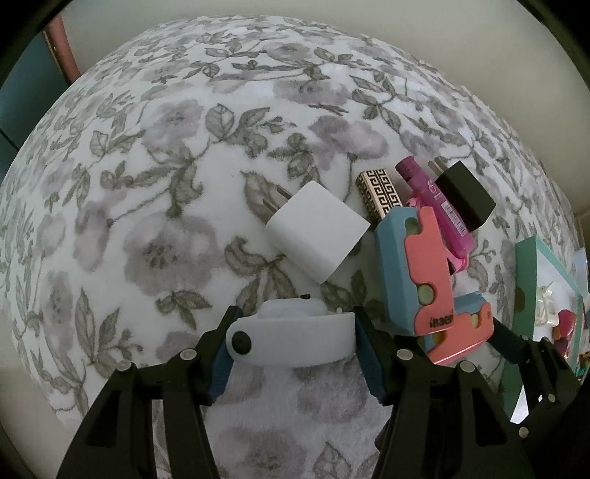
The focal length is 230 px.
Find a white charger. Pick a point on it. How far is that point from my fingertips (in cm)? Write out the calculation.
Where the fingertips would meet: pixel (293, 312), depth ≈ 13.1 cm
White charger: pixel (317, 241), depth ≈ 11.3 cm
Ahead = object depth − fingertip depth = 11.3 − 13.1 = -1.8 cm
Right of the fingertips ≈ 1.2 cm
Down from the fingertips ≈ -4.0 cm
Distance = √(ahead² + right² + down²) = √((-1.8)² + 1.2² + (-4.0)²) = 4.5 cm
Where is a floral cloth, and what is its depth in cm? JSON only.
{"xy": [148, 184], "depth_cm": 14.2}
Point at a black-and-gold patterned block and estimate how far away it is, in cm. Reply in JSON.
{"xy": [380, 193], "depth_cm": 13.7}
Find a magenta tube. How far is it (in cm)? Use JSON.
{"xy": [433, 199], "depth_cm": 13.0}
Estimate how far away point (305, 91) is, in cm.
17.9
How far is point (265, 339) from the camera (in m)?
0.083
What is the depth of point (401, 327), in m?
0.098
